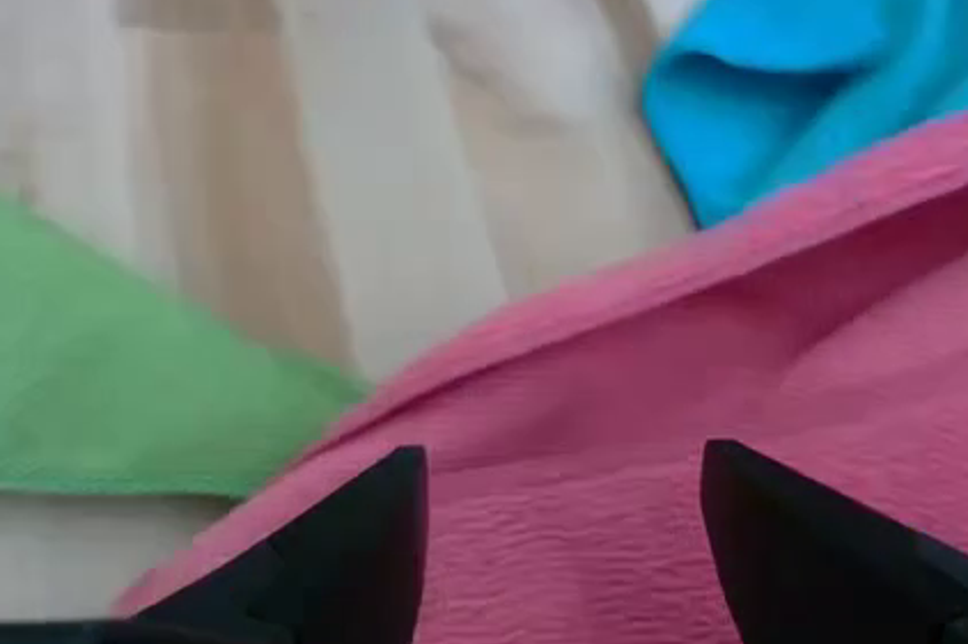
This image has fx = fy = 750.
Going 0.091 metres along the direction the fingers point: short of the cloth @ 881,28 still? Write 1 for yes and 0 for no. 1
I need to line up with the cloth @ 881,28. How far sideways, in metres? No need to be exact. Right 0.13 metres
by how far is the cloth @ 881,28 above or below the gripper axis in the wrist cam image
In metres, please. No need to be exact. Up 0.07 metres
